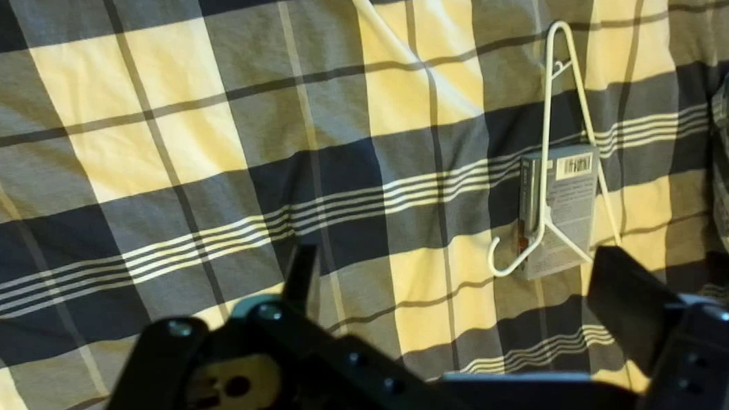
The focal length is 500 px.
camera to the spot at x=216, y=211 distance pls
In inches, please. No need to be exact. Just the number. 22
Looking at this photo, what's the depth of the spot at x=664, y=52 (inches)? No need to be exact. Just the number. 26
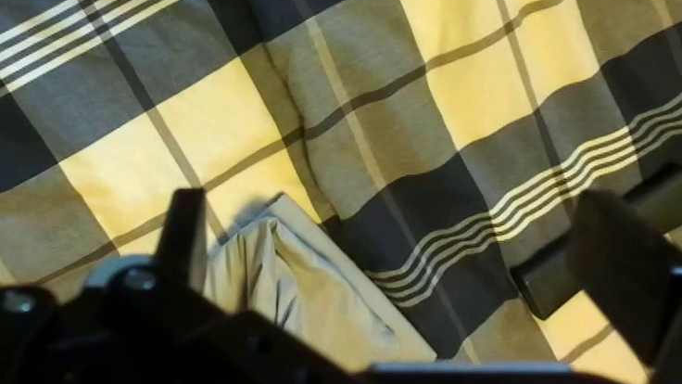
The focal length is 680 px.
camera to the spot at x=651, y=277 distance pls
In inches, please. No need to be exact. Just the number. 5
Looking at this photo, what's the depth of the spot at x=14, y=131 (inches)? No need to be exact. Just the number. 18
